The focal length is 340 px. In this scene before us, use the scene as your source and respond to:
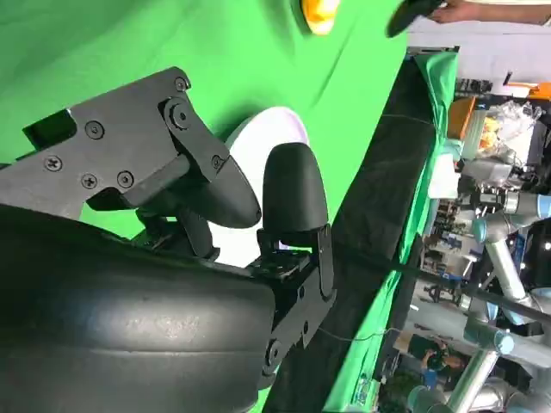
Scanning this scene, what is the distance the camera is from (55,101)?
16.7 centimetres

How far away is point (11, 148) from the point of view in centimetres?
15.5

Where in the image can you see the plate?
(271,138)

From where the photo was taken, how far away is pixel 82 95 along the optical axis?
177 millimetres

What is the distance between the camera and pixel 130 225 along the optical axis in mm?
216

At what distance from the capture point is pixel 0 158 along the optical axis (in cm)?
15.2
